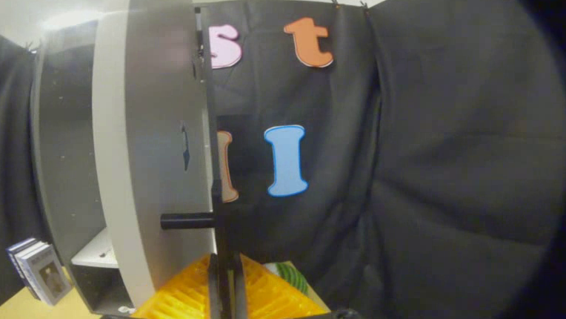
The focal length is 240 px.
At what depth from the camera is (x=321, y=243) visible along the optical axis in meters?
1.150

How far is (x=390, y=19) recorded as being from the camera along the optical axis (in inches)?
35.16

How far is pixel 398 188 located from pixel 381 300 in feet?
2.288

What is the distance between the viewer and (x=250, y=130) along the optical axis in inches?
38.08

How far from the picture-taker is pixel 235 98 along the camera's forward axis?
3.080ft

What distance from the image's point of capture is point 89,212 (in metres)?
0.502

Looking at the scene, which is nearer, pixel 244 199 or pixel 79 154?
pixel 79 154

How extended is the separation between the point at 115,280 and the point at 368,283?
1.218 meters

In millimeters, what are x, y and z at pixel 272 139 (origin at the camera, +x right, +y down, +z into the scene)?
(-42, -96, 995)

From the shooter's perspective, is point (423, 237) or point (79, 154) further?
point (423, 237)

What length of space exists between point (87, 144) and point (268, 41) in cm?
85.1

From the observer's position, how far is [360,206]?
45.45 inches

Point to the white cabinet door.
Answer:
(147,127)

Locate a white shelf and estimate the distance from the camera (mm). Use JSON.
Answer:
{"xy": [99, 251], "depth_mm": 428}

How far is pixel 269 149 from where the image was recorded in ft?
3.271

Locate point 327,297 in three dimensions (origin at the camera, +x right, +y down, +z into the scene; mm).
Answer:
(336, 973, 1289)

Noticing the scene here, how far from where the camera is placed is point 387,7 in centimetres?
88.0

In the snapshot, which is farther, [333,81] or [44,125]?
[333,81]

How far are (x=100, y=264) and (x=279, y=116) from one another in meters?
0.867
